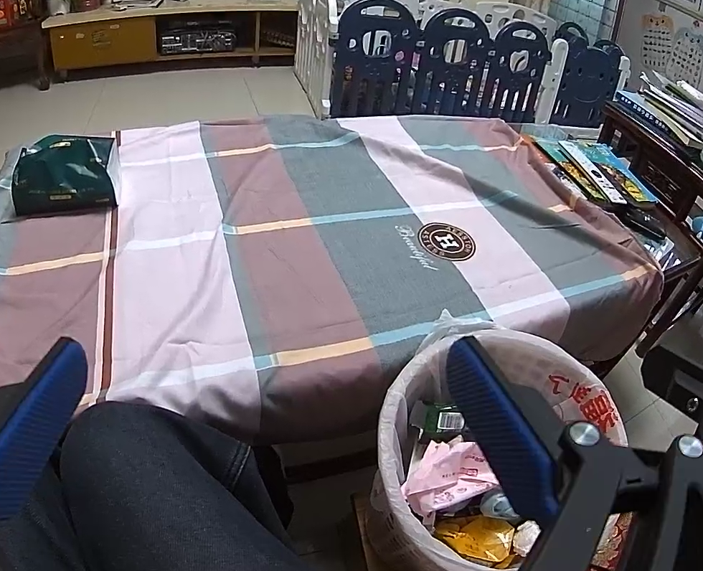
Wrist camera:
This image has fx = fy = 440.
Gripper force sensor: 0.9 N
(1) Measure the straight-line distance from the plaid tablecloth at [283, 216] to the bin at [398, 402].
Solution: 305mm.
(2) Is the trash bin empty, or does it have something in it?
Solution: The trash bin has rubbish in it.
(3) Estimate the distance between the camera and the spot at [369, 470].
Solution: 810mm.
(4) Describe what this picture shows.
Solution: A person in dark trousers sits indoors by a cloth-covered table, with gripper fingers at the edges of the view, a lined container nearby and a blue and white plastic fence in the background.
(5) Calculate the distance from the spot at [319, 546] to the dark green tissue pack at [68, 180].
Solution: 722mm.
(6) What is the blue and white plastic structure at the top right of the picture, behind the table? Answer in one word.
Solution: Fence
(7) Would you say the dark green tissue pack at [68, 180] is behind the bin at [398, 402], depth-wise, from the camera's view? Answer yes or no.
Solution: Yes.
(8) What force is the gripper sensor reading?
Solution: The gripper force sensor reads 0.9 N.
